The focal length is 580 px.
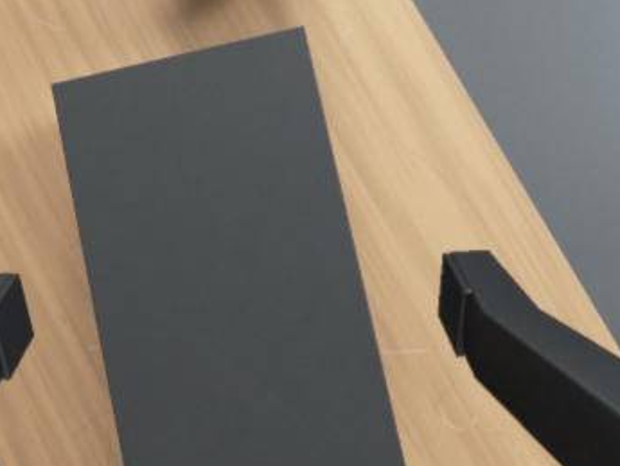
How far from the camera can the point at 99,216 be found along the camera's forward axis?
8.30 inches

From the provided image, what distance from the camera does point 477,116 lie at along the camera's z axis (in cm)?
25.6

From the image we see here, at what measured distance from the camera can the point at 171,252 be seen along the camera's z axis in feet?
0.69

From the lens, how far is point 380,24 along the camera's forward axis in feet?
0.83

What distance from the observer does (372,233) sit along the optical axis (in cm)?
25.8

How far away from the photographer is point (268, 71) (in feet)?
0.69

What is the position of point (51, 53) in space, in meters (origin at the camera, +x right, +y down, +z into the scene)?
(-0.119, -0.083, 0.253)

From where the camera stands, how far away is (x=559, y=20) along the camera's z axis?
257 mm

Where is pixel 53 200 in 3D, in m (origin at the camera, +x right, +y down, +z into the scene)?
(-0.116, -0.015, 0.256)

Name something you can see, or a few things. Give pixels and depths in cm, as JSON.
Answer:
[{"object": "box", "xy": [238, 330], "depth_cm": 21.3}]

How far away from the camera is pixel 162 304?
21.2cm
